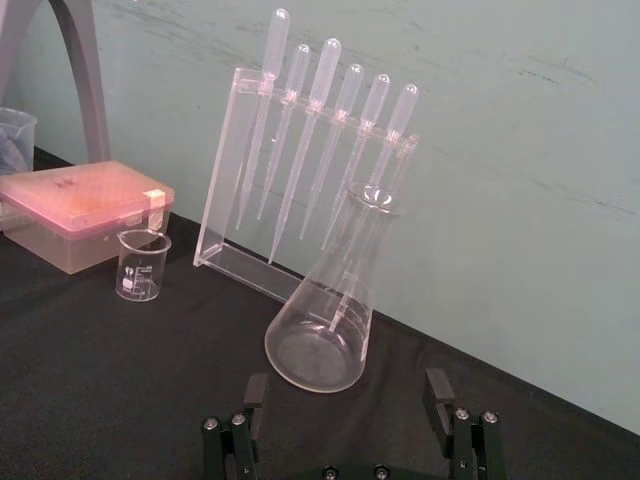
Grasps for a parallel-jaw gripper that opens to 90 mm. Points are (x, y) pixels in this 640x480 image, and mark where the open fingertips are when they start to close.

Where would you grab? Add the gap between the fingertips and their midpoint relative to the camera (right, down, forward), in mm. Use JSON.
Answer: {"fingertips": [[100, 266], [179, 273]], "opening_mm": 61, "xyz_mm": [-154, 20, 330]}

